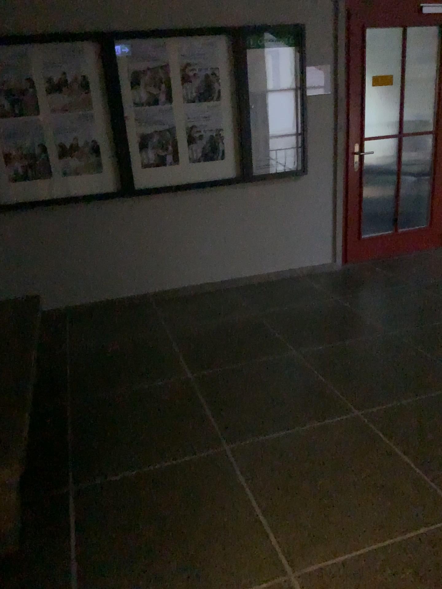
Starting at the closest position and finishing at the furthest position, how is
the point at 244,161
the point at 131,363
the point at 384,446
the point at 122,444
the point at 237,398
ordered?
the point at 384,446, the point at 122,444, the point at 237,398, the point at 131,363, the point at 244,161

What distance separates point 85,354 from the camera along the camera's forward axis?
3.22 m

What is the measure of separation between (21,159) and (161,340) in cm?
164

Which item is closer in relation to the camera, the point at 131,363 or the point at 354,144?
the point at 131,363

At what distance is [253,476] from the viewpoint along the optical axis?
2006mm

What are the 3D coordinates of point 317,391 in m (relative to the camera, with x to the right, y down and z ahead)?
(0.52, 0.55, 2.59)

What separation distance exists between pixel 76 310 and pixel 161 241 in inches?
34.5

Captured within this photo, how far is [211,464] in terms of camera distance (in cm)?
209

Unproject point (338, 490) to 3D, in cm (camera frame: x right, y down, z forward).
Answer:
(46, 79, 190)

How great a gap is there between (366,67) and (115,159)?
2291mm

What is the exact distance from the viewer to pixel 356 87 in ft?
13.4

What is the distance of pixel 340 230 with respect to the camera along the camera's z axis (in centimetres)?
440

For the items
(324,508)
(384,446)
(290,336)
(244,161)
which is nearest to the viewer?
(324,508)

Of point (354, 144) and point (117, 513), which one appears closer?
point (117, 513)

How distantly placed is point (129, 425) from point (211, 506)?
0.71m

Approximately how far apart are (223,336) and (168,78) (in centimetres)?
194

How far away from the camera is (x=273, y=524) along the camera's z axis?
5.76 ft

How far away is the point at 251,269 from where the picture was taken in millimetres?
4266

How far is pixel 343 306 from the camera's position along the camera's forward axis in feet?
12.0

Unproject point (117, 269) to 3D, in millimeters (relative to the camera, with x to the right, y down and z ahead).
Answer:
(-825, -151, 3928)

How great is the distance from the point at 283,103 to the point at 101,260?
1909 millimetres

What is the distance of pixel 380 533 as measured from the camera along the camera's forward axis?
1681mm

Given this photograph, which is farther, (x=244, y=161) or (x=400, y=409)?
(x=244, y=161)
